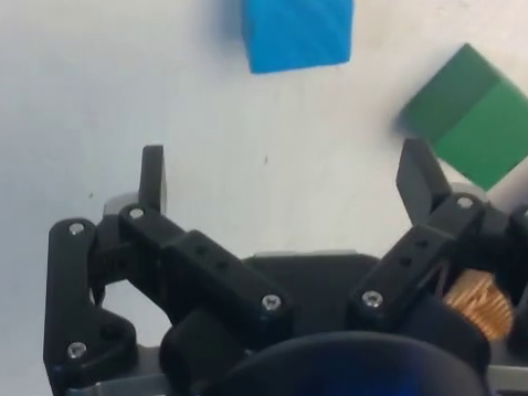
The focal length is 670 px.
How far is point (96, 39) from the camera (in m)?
0.375
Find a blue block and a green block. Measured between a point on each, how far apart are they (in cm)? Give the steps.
Blue block: pixel (298, 18), depth ≈ 31.3 cm
Green block: pixel (475, 119), depth ≈ 35.4 cm
Offset across the image ≈ 10.7 cm
Depth offset = 35.4 - 31.3 = 4.1 cm
Distance = √(offset across the image² + depth offset²) = √(10.7² + 4.1²) = 11.5 cm
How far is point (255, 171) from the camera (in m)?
0.428
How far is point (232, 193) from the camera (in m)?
0.438
